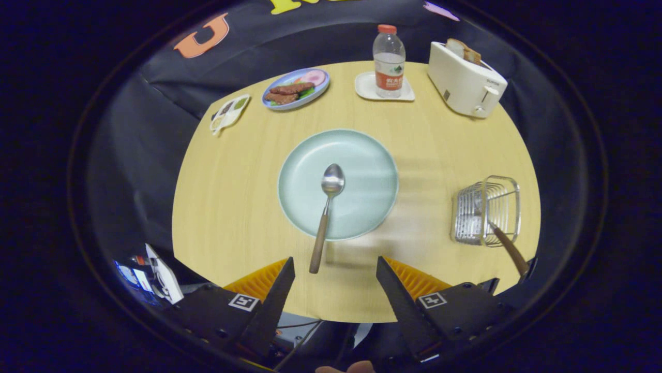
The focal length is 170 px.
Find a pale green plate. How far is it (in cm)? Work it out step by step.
Position in the image: (361, 155)
Edge pixels: (277, 193), (398, 176)
Span in the image = √((398 − 277)² + (193 − 176)²) = 122 px
True span ≈ 20.3 cm
Distance from the camera = focal length × true span ÷ span in the image = 170 × 20.3 ÷ 122 = 28.3 cm
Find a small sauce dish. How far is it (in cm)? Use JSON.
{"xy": [229, 112], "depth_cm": 41.5}
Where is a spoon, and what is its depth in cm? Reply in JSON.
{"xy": [327, 210], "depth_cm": 25.2}
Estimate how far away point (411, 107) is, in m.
0.302
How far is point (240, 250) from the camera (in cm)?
28.6
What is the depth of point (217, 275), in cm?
28.2
